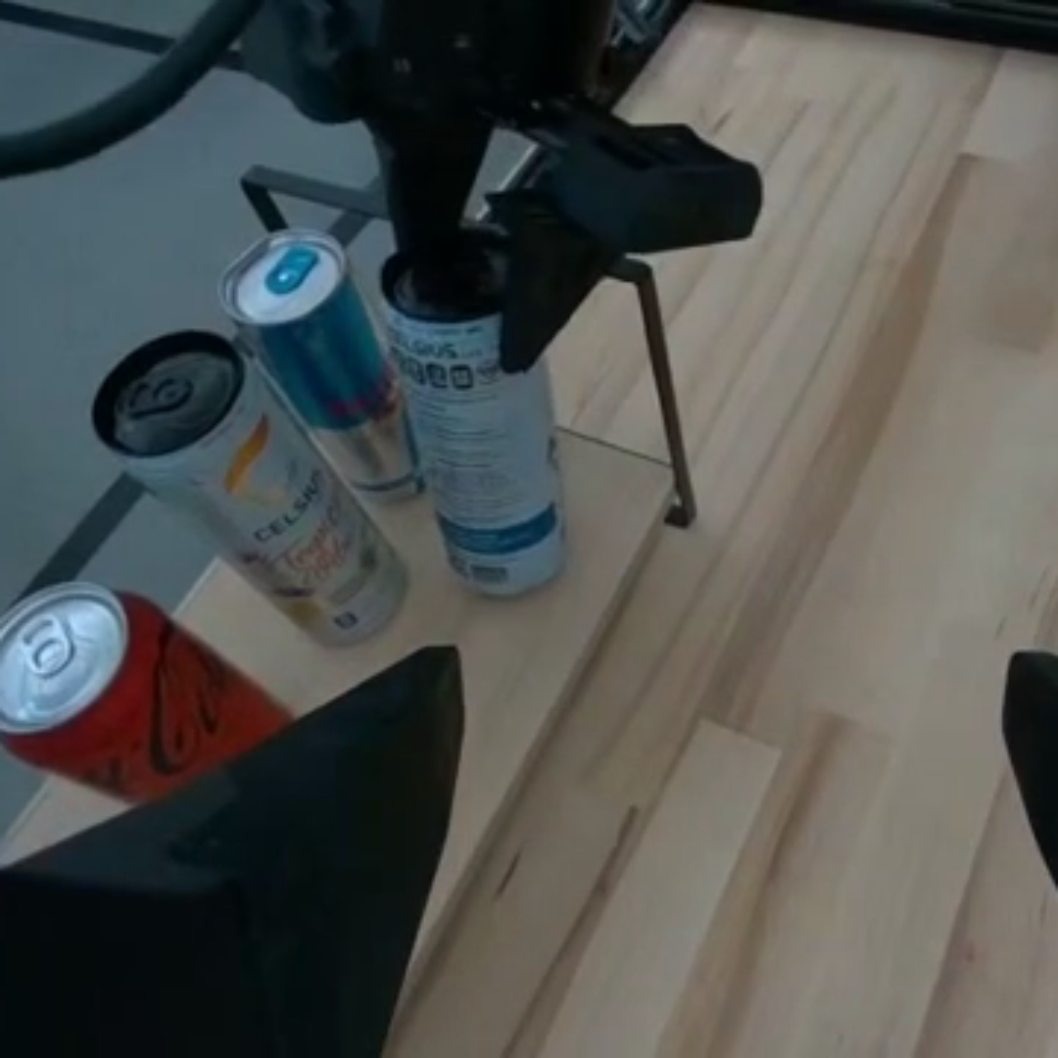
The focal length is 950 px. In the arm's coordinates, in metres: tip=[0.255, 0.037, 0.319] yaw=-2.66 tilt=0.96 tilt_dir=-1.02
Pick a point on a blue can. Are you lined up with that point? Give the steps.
Blue can: pixel (327, 354)
Going straight down, the gripper lands at: (780, 1050)
Offset right in the image ≈ -0.167 m
Offset up in the image ≈ 0.237 m
Image right, in the arm's axes = (cos(yaw), sin(yaw)) = (cos(-2.66), sin(-2.66)) = (-0.886, -0.463)
Image up, in the arm's axes = (-sin(yaw), cos(yaw)) = (0.463, -0.886)
Move = offset right × image right + offset up × image up = -0.167 × (-0.886, -0.463) + 0.237 × (0.463, -0.886) = (0.258, -0.133) m
Goal = tip + move = (0.255, 0.037) + (0.258, -0.133) = (0.513, -0.096) m
Distance to move = √(0.258² + (-0.133)²) = 0.290 m
Lined up (within 0.02 m)? 0.290 ≥ 0.02, so no
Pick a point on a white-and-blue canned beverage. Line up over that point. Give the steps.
White-and-blue canned beverage: pixel (477, 427)
Going straight down, the gripper lands at: (780, 1050)
Offset right in the image ≈ -0.099 m
Offset up in the image ≈ 0.189 m
Image right, in the arm's axes = (cos(yaw), sin(yaw)) = (cos(-2.66), sin(-2.66)) = (-0.886, -0.463)
Image up, in the arm's axes = (-sin(yaw), cos(yaw)) = (0.463, -0.886)
Move = offset right × image right + offset up × image up = -0.099 × (-0.886, -0.463) + 0.189 × (0.463, -0.886) = (0.175, -0.122) m
Goal = tip + move = (0.255, 0.037) + (0.175, -0.122) = (0.430, -0.085) m
Distance to move = √(0.175² + (-0.122)²) = 0.213 m
Already lined up (within 0.02 m)? 0.213 ≥ 0.02, so no
